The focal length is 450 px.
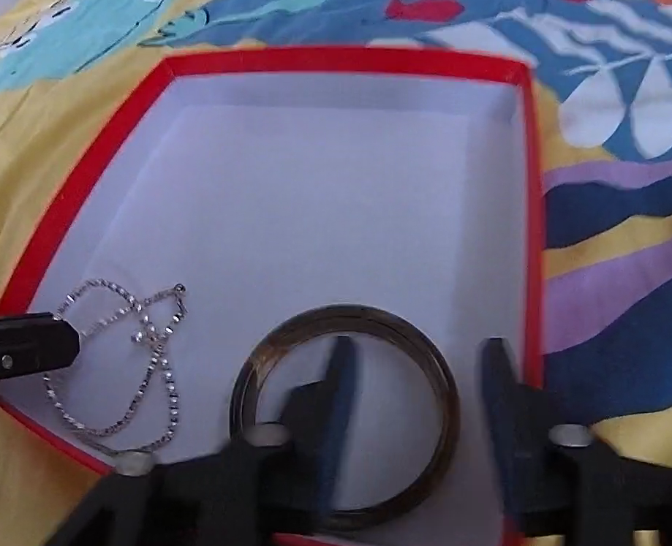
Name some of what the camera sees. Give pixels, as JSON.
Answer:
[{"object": "beaded silver chain", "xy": [131, 366]}, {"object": "dark brown bangle", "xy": [350, 417]}]

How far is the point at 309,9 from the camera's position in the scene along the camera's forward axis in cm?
32.0

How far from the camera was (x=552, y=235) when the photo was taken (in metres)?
0.16

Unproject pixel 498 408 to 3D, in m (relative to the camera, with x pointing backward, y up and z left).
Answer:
(-0.081, -0.027, -0.031)

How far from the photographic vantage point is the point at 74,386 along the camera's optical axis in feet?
0.56

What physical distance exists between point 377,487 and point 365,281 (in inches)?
3.00

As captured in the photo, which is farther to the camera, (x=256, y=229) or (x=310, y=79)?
(x=310, y=79)

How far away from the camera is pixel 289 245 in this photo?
7.39 inches

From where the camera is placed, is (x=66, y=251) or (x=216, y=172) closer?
(x=66, y=251)

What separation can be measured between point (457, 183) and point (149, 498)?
0.17m

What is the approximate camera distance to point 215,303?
0.584 feet

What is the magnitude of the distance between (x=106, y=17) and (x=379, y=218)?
482 millimetres

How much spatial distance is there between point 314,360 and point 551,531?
0.352ft

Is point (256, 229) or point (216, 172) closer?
point (256, 229)

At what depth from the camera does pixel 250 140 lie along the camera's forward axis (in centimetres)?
22.8

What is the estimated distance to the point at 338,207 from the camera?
194 millimetres

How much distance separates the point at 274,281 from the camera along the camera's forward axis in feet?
0.59

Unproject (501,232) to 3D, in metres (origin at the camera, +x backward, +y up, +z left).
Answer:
(-0.170, 0.016, -0.065)
